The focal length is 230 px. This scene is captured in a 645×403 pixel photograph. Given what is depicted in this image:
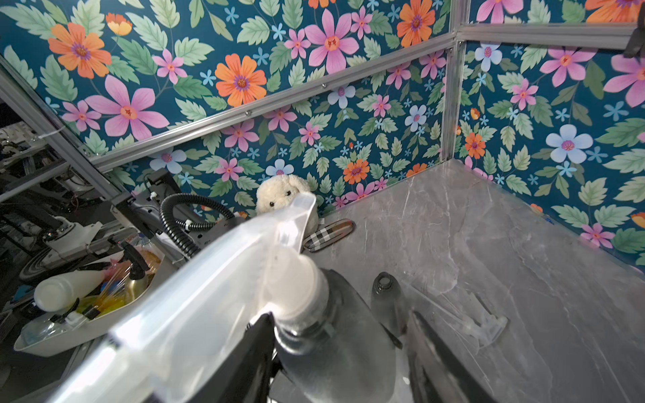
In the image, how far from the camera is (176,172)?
0.612 m

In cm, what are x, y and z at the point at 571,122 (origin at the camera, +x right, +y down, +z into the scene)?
(51.8, -15.0, 49.0)

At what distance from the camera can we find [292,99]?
0.589m

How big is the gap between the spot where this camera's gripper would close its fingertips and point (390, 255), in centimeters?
56.6

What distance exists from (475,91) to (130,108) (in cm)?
91.8

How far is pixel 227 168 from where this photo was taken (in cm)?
65.2

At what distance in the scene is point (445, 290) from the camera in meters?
0.527

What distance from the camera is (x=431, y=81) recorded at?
72.9 centimetres

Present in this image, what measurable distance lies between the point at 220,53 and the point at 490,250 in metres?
0.788

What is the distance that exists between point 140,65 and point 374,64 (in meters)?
0.547

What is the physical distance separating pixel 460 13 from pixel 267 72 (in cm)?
54.7

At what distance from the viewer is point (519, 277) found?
1.669 feet

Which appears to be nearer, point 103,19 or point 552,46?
point 103,19

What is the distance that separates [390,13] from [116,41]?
24.36 inches

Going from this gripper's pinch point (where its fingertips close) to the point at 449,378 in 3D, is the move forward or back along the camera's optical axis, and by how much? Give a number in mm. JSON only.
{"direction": "back", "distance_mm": 33}

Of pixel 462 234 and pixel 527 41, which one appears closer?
pixel 527 41

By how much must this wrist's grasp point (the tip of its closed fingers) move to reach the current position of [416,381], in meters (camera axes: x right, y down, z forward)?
(0.030, 0.012, -0.013)

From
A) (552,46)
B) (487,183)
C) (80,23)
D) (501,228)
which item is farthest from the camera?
(487,183)

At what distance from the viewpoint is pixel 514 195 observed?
0.683 metres

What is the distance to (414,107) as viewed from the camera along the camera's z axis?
0.757 m

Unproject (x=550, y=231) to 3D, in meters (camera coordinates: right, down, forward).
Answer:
(0.552, 0.083, 0.572)

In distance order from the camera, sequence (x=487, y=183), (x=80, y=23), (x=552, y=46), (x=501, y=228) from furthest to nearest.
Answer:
(x=487, y=183), (x=501, y=228), (x=552, y=46), (x=80, y=23)

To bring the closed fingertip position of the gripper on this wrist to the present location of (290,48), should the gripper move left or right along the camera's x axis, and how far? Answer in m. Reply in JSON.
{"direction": "left", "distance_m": 0.104}

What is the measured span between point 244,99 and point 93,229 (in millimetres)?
973

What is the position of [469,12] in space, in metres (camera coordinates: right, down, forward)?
(0.370, -0.468, 0.614)

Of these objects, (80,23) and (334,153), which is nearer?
(80,23)

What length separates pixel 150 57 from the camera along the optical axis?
0.479 meters
